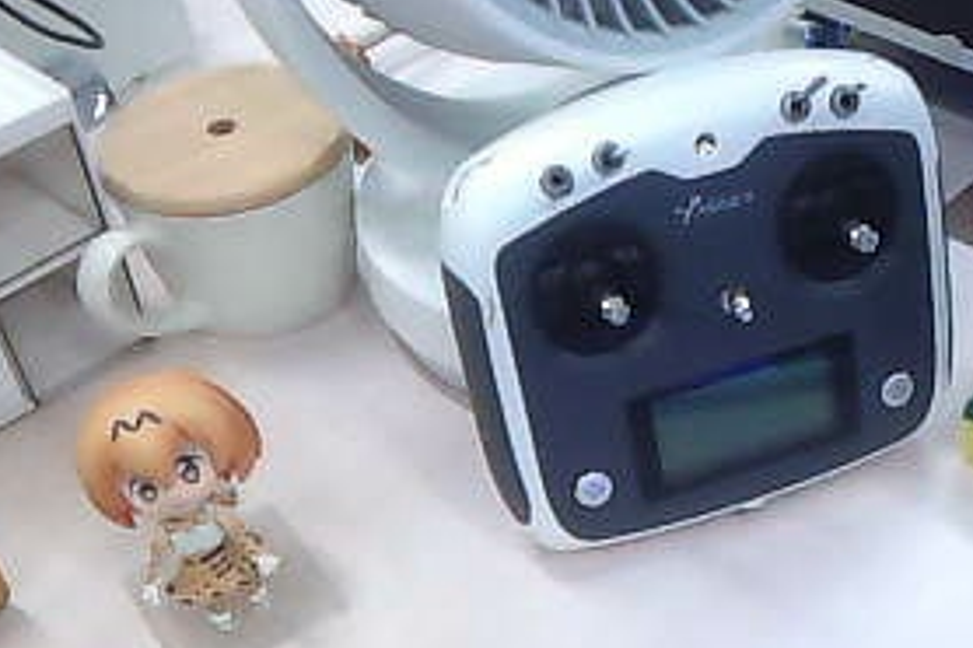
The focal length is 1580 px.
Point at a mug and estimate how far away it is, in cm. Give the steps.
Location: (267, 267)
Edge pixels: (80, 299), (352, 233)
Size in the image = sqrt((352 - 80)^2 + (299 - 233)^2) = 280 px
Real size: about 11.3 cm
Distance = focal length * real size / size in the image = 1580 * 11.3 / 280 = 63.8 cm
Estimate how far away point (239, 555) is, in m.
0.544
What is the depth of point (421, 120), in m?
0.610
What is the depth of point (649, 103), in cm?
50.6
